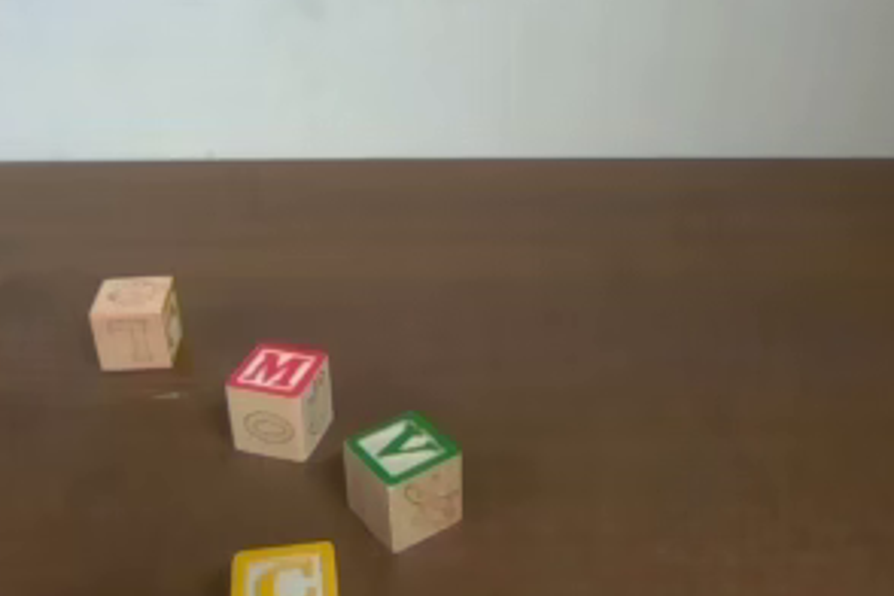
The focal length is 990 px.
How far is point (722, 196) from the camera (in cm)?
58.0
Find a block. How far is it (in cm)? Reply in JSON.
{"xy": [275, 387], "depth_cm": 36.7}
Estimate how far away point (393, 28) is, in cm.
58.7
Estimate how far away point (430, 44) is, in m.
0.592
